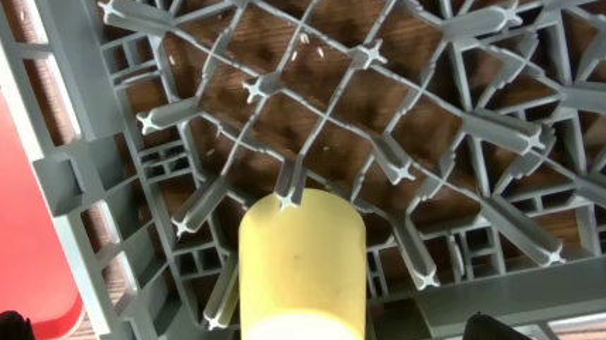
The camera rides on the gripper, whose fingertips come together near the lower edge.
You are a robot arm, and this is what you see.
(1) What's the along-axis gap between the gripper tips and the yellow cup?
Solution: 3.8 inches.
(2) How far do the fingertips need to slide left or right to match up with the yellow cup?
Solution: 1.0 inches right, more or less.
